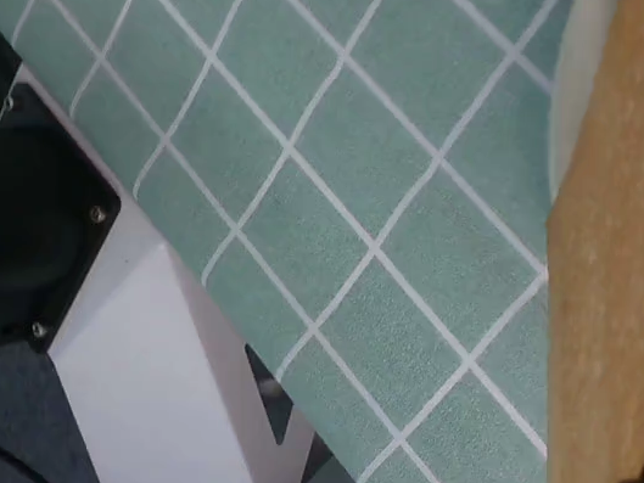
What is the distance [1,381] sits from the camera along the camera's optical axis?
169.0 cm

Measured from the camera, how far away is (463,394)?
0.344m

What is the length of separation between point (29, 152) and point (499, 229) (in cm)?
21.9

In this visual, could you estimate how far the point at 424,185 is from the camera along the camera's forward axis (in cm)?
34.6

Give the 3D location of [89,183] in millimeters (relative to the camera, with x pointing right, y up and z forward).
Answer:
(-99, 25, 467)

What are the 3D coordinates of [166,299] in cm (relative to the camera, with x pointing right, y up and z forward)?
(-6.8, -2.6, 47.9)

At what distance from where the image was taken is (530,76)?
1.036ft

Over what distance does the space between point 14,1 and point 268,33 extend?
149 millimetres

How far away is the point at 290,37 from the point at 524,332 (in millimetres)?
129

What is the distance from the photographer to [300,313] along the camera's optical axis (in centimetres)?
38.7

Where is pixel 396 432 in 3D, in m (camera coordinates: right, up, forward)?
(0.025, -0.063, 0.365)

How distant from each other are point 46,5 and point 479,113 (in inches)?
8.45

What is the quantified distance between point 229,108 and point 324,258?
2.65 inches

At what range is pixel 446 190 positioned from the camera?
0.341 meters

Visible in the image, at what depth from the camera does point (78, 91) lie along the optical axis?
45.4 cm

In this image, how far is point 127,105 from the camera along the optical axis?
0.433m

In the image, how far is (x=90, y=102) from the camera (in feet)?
1.474
